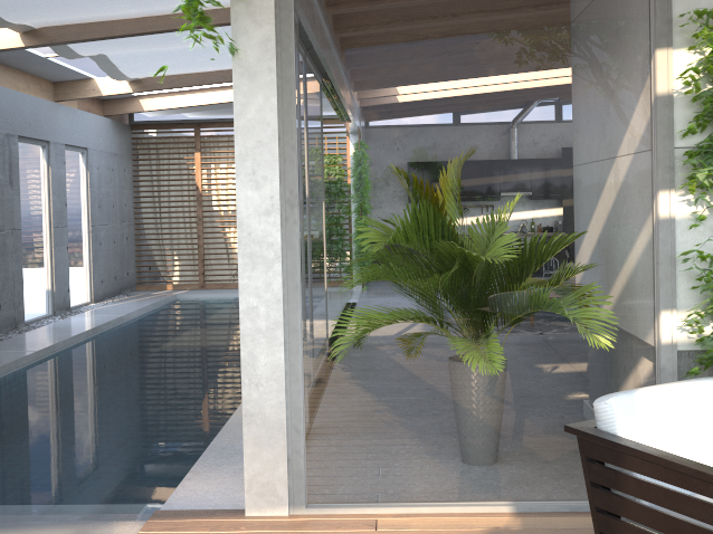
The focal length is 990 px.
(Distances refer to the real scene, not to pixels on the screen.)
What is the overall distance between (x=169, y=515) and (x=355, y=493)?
2.94ft

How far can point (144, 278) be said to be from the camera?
19.1 meters

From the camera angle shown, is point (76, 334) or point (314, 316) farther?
point (76, 334)

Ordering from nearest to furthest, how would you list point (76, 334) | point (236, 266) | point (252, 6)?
point (252, 6) → point (76, 334) → point (236, 266)

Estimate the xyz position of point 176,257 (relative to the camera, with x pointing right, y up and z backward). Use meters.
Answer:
(-3.41, 0.18, -18.66)

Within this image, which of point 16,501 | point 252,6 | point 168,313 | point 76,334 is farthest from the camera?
point 168,313

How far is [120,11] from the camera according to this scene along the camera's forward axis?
9.47 metres

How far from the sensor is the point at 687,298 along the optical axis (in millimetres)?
4609

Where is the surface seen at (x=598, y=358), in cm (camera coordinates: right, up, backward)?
(113, -43, -467)

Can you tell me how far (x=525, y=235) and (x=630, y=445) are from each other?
1491 mm

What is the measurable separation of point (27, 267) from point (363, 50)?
9.68 meters

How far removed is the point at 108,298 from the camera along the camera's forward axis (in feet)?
54.5

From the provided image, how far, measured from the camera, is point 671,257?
459cm

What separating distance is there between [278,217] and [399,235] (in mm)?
573

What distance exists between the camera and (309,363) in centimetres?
472

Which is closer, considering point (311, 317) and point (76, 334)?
point (311, 317)

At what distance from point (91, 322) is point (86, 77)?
12.0 ft

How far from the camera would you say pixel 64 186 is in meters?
14.5

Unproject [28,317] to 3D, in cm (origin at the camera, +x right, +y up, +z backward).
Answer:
(-437, -68, -1318)

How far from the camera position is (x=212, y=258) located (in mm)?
18308

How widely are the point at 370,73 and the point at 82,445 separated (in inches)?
135

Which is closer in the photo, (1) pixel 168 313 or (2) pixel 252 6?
(2) pixel 252 6

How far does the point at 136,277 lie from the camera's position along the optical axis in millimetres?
18441
